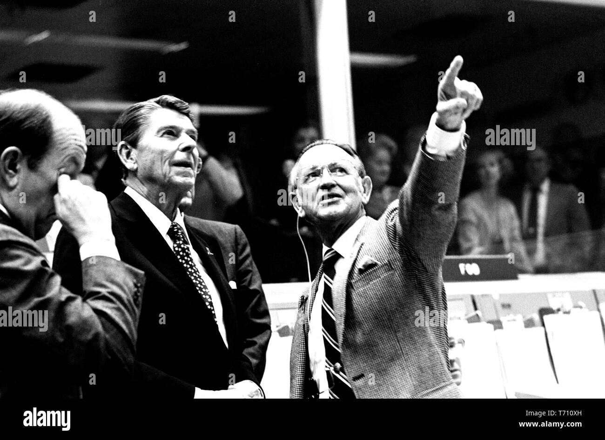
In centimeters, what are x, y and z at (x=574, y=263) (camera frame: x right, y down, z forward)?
(186, 30, 516)

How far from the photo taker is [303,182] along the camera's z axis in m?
2.04

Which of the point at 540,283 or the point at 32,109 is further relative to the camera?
the point at 540,283

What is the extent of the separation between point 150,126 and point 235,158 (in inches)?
79.7

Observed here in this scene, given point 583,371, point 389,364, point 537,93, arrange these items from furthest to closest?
1. point 537,93
2. point 583,371
3. point 389,364

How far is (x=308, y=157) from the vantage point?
6.76 ft

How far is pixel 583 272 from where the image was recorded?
4.99 metres

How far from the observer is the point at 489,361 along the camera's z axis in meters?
3.05

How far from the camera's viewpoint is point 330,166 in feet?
6.57

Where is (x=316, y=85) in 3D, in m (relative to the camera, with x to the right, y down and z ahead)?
(0.07, -0.68, 3.84)

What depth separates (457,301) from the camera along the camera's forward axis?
11.1ft

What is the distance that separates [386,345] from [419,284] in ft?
0.55

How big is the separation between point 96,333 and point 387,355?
2.40ft

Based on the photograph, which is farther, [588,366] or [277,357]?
[588,366]

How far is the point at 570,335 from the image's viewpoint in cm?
321

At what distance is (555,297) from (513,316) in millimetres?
347

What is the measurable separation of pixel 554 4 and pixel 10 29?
3182mm

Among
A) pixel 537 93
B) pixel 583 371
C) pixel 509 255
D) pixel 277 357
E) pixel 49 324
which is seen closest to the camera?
pixel 49 324

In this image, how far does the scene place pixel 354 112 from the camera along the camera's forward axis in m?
4.22

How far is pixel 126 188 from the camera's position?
2006 millimetres

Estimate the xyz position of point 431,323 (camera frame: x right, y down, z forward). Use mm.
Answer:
(311, 248, 1819)

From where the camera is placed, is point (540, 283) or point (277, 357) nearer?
point (277, 357)

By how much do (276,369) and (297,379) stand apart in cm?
64
